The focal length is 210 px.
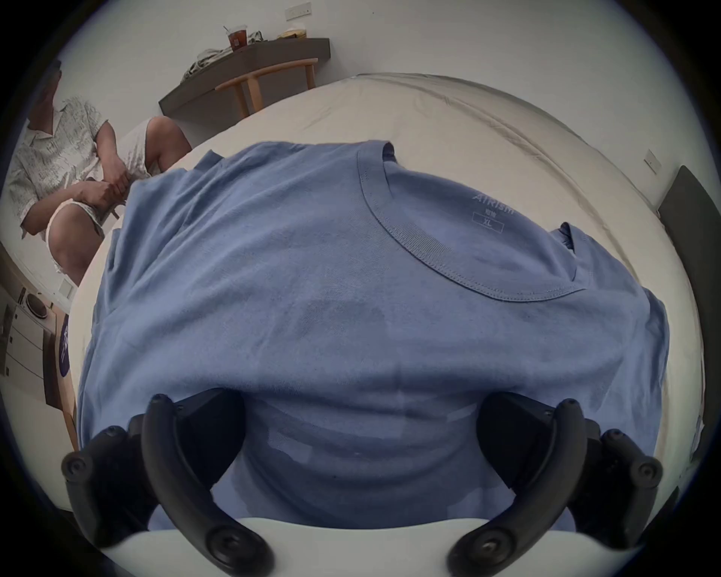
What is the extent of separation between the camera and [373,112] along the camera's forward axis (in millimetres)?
251

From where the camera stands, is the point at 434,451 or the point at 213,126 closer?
the point at 434,451

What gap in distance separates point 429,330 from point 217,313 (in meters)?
0.10

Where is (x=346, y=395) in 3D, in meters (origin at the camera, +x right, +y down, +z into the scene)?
(-0.005, 0.039, 0.073)

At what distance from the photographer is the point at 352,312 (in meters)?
0.09

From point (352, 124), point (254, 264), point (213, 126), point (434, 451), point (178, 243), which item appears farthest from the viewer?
point (213, 126)

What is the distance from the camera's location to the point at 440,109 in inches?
10.69

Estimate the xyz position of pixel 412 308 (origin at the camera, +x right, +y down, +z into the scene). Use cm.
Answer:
(2.2, 0.8, 8.7)

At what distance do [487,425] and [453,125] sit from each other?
1.116ft

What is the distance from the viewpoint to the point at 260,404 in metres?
0.08

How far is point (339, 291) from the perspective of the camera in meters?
0.09

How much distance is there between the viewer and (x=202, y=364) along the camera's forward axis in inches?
3.05

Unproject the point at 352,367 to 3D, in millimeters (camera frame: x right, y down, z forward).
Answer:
(-3, 28, 74)

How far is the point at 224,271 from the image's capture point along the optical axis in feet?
0.32

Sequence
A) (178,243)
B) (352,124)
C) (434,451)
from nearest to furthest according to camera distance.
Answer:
(434,451) → (178,243) → (352,124)

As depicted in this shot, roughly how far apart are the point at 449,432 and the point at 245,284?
0.11 metres

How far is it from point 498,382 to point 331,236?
0.10 metres

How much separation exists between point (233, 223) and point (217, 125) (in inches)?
73.60

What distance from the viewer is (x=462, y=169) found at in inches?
6.33

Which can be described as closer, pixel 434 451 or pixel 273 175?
pixel 434 451

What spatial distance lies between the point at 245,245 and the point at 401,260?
0.08 m

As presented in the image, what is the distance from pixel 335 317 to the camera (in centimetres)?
8.6
